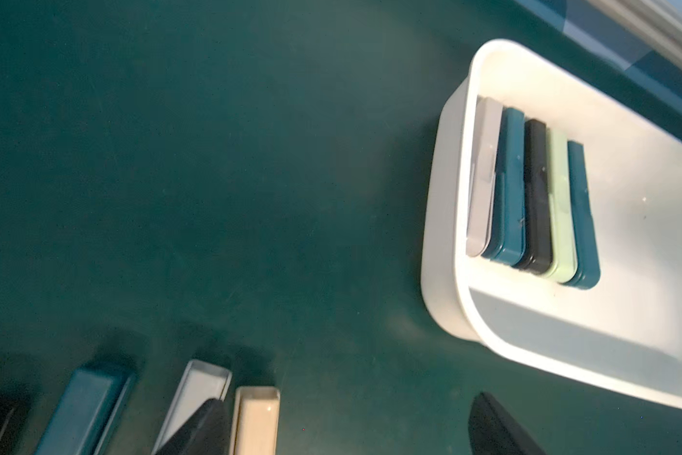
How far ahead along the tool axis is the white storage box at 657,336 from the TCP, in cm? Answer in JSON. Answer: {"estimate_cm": 18.7}
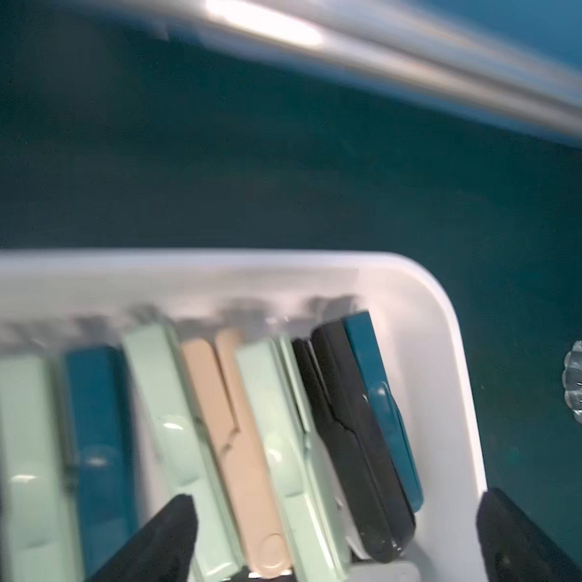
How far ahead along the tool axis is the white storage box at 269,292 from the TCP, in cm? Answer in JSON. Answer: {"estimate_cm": 11.0}
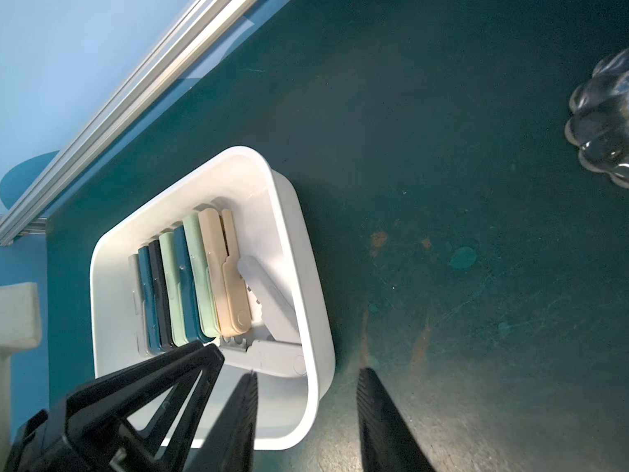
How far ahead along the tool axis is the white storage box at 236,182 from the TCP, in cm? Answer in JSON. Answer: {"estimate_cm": 24.3}
